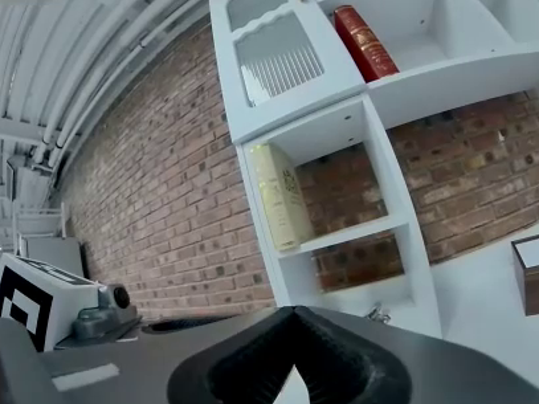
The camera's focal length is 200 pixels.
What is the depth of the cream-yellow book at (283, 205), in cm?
40.4
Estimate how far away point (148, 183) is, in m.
0.996
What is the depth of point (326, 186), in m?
0.675
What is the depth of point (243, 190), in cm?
78.7
